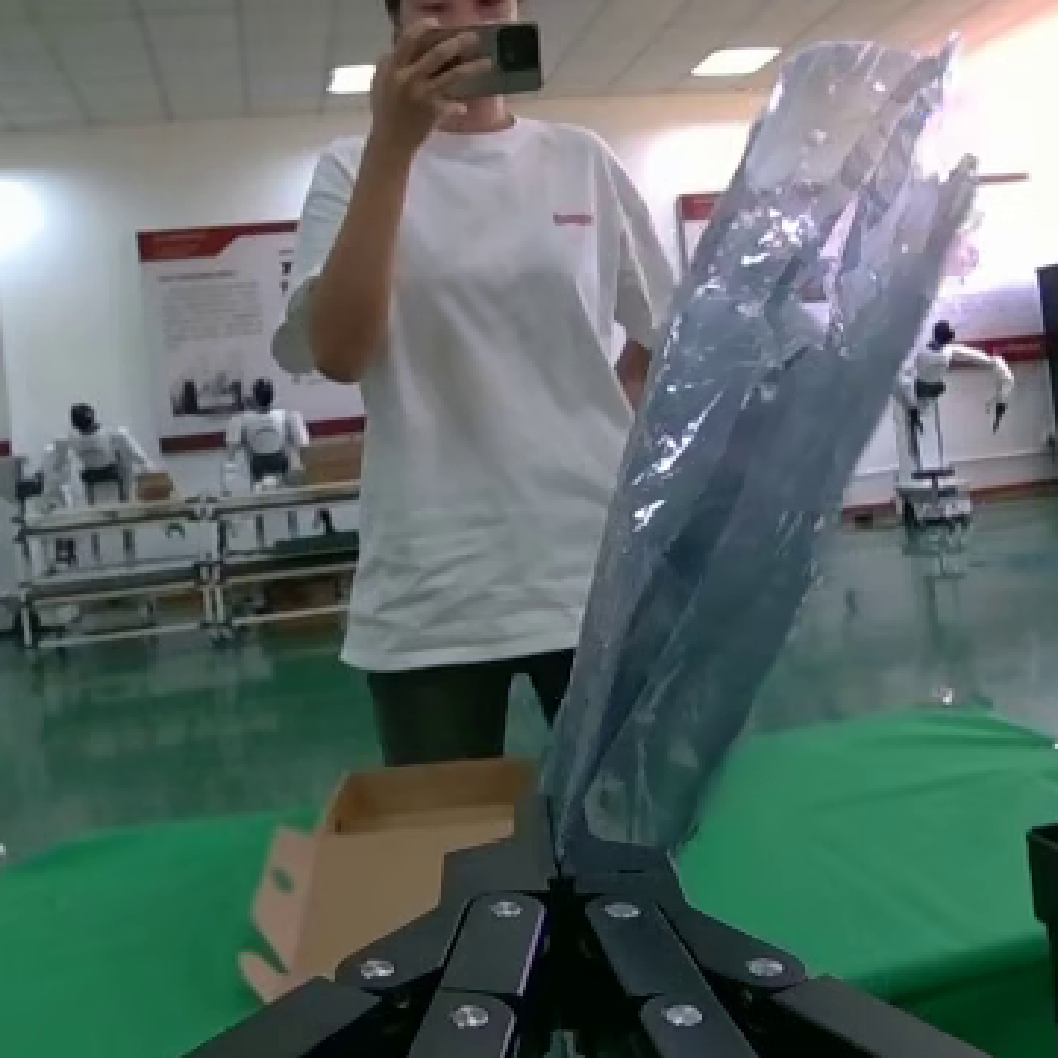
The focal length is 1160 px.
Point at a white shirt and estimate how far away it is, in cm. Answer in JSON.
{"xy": [498, 415], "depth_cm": 135.6}
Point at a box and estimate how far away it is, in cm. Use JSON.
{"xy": [342, 886], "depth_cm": 101.5}
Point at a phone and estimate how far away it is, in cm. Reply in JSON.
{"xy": [509, 42], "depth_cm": 123.2}
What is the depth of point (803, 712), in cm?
426.3
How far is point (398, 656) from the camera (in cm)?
133.3
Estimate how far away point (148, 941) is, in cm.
100.4
